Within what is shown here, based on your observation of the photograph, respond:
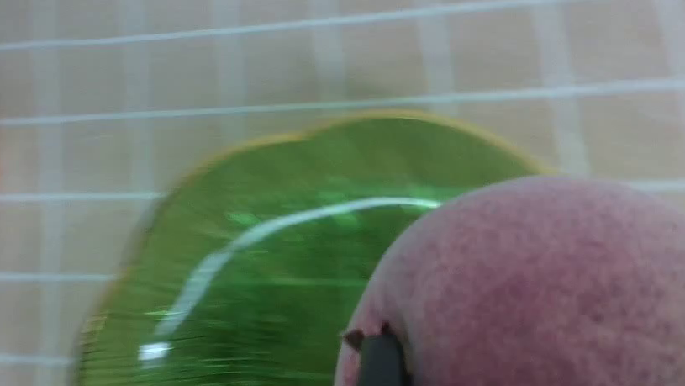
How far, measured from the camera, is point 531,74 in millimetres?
323

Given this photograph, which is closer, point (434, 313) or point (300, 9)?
point (434, 313)

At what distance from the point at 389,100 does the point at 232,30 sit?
8.6cm

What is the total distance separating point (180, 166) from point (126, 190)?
3.0 centimetres

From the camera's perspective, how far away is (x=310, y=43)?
350 mm

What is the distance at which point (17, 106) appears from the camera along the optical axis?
384mm

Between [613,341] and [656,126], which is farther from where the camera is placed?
[656,126]

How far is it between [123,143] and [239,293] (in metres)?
0.102

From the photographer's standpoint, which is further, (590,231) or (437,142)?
(437,142)

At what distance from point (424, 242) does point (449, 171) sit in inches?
7.37

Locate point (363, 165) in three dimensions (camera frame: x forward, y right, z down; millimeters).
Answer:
(303, 8, -11)

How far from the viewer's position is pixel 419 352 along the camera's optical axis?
101mm

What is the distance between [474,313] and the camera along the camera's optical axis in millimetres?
97

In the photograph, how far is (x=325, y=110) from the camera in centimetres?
34.1

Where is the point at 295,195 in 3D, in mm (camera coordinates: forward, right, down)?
(311, -19, 1)

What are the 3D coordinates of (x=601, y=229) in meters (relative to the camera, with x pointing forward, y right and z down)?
(0.101, 0.034, 0.005)

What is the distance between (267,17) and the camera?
359mm

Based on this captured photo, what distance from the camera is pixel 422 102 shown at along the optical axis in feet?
1.087

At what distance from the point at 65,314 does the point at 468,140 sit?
0.205 m

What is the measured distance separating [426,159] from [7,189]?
0.706ft

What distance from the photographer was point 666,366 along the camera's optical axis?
88 mm
